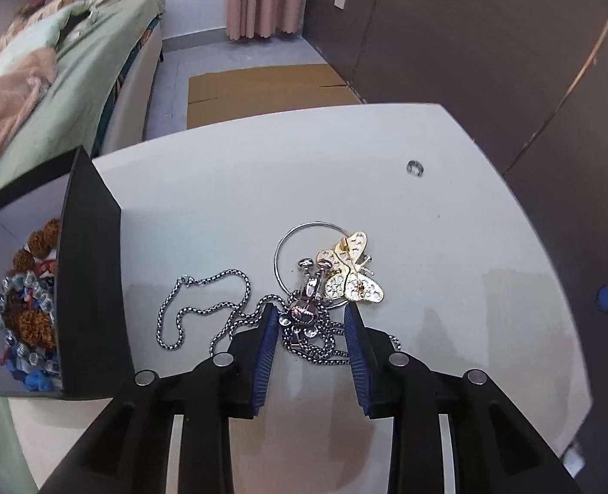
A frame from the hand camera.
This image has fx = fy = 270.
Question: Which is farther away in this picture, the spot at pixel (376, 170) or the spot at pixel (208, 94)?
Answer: the spot at pixel (208, 94)

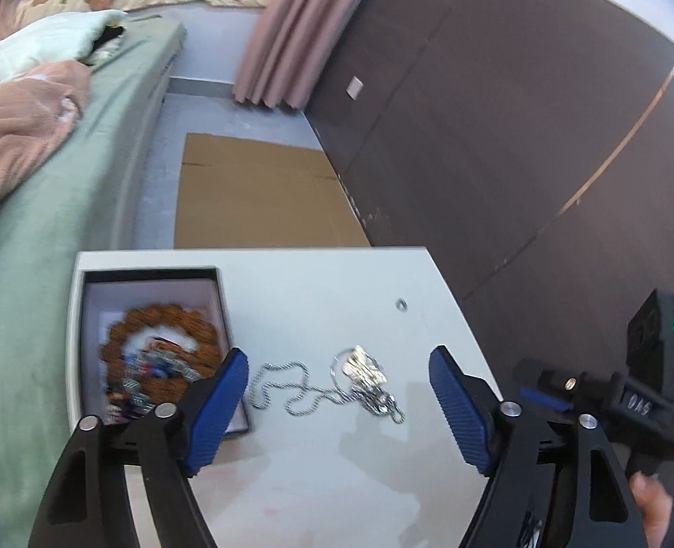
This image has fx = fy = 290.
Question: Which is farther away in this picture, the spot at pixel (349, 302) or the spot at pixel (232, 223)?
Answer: the spot at pixel (232, 223)

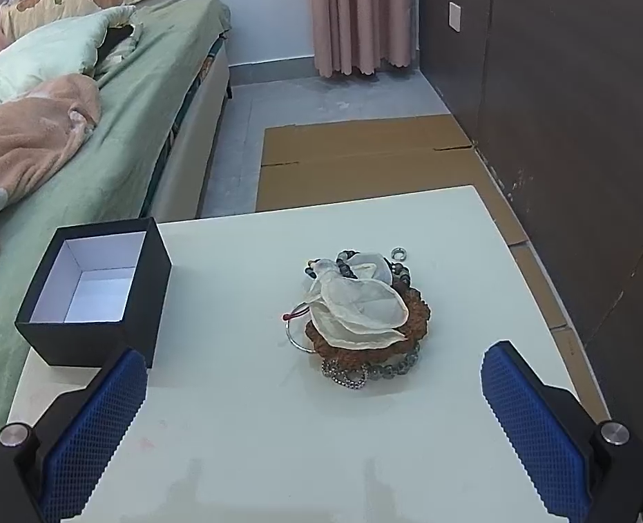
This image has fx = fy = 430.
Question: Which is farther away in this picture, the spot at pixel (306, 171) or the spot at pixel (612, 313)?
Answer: the spot at pixel (306, 171)

